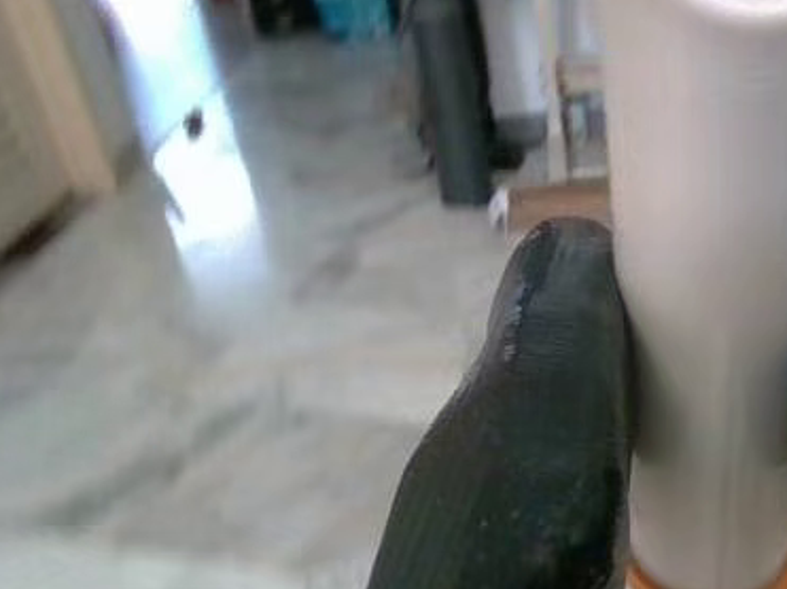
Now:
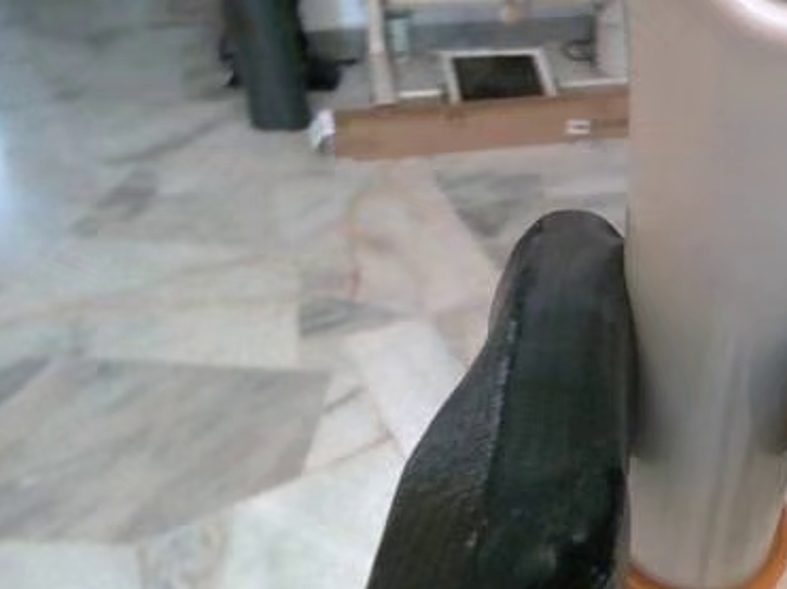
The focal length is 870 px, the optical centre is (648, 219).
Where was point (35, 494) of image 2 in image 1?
[233, 523]
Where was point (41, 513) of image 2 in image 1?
[235, 540]
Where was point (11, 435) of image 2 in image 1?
[222, 470]
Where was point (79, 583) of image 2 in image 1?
out of view
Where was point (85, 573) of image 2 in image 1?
out of view
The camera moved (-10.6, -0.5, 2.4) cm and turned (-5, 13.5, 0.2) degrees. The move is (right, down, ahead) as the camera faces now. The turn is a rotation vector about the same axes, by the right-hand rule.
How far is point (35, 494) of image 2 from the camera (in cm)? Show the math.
Same point in image 1: (233, 523)
Lens distortion: small
Without the rotation = (233, 523) rotated by (5, -13.5, -0.2) degrees = (-37, 482)
Parallax in x = -37 - 35 = -72 px
Pixels from centre = -37 - 648 = -685 px
Depth = (focal length * move right - pixels from centre * move ahead) / parallax = (870 * (-10.6) - (-685) * 2.4) / (-72) = (-9222 - (-1644)) / (-72) = -7578 / (-72) = 105.2 cm
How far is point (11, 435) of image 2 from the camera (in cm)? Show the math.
Same point in image 1: (222, 470)
Lens distortion: small
Without the rotation = (222, 470) rotated by (5, -13.5, -0.2) degrees = (-56, 425)
Parallax in x = -56 - 11 = -67 px
Pixels from centre = -56 - 648 = -704 px
Depth = (focal length * move right - pixels from centre * move ahead) / parallax = (870 * (-10.6) - (-704) * 2.4) / (-67) = (-9222 - (-1689.6)) / (-67) = -7532.4 / (-67) = 112.4 cm
